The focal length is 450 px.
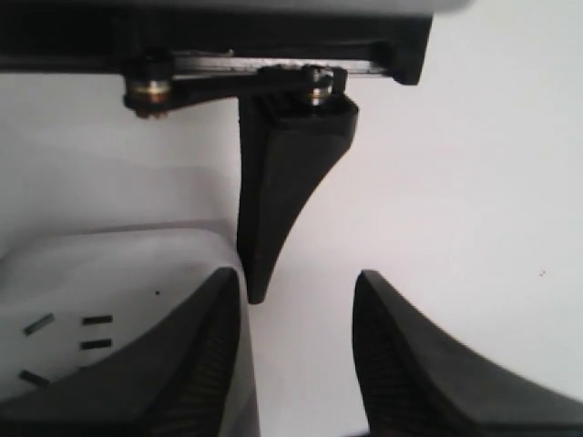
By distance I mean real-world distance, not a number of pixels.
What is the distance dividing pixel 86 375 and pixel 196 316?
27 mm

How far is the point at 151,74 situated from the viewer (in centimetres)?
8.4

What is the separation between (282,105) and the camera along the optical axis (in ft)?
0.354

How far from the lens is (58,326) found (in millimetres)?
121

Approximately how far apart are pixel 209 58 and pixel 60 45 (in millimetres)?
31

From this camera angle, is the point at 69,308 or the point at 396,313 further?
the point at 69,308

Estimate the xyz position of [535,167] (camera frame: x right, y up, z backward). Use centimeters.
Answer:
(11.5, 1.5, -21.4)

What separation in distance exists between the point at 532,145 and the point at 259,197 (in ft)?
0.536

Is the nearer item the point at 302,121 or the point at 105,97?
the point at 302,121

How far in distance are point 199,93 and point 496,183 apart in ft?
0.527

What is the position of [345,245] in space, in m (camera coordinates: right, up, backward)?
(0.022, -0.018, -0.178)

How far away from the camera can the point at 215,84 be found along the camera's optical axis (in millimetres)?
94

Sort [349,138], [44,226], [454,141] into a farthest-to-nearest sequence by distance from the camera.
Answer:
[454,141]
[44,226]
[349,138]

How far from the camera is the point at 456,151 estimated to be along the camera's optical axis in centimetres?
20.9

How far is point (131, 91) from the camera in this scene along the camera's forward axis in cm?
8.5

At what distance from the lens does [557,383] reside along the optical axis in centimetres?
16.9

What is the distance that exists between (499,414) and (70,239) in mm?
120

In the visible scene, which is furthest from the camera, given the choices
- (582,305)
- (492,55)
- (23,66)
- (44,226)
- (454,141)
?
(492,55)

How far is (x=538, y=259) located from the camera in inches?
7.53

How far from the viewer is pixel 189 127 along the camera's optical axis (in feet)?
0.619

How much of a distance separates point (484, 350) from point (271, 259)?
0.093 m

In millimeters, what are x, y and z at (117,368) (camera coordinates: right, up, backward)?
(-27, -27, -72)

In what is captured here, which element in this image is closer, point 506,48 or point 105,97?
point 105,97
